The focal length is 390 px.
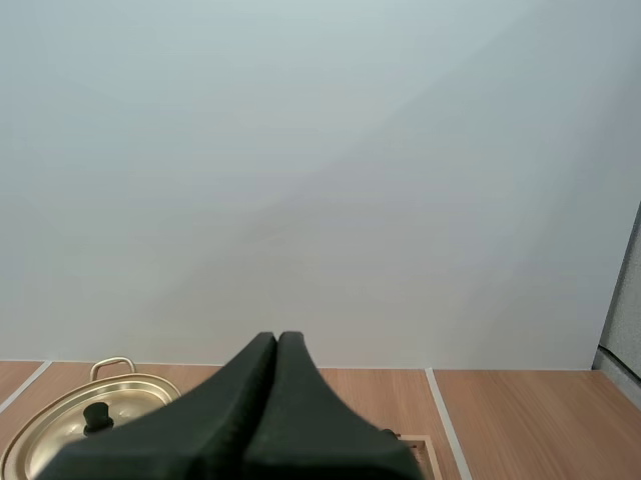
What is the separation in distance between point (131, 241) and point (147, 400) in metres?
0.219

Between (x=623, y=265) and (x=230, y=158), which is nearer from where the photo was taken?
(x=230, y=158)

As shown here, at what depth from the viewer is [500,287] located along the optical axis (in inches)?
21.96

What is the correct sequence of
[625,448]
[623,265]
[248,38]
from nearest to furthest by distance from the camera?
[248,38] → [625,448] → [623,265]

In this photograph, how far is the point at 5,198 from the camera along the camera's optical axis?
0.521 metres

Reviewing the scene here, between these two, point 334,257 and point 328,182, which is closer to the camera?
point 328,182

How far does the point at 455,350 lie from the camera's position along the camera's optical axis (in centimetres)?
59.8

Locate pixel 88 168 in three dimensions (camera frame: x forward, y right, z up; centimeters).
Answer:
(50.3, -30.9, 9.8)

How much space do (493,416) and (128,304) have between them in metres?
0.545

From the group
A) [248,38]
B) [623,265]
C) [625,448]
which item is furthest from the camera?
[623,265]

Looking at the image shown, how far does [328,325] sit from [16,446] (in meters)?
0.381

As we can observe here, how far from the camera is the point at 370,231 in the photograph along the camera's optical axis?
1.735 ft

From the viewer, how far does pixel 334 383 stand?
0.582 m

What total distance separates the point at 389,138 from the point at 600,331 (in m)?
0.439

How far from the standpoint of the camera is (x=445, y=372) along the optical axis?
0.603 meters

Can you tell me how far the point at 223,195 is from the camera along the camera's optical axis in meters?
0.514

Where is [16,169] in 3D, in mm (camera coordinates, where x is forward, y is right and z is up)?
(505, -405, 98)

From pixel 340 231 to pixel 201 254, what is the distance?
0.198 meters

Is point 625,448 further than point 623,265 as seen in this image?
No

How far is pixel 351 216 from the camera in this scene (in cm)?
52.1

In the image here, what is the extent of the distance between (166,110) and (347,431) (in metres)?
0.496

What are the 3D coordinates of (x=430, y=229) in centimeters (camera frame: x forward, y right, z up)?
(52.6, 14.2, 1.9)

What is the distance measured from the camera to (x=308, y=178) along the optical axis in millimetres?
503
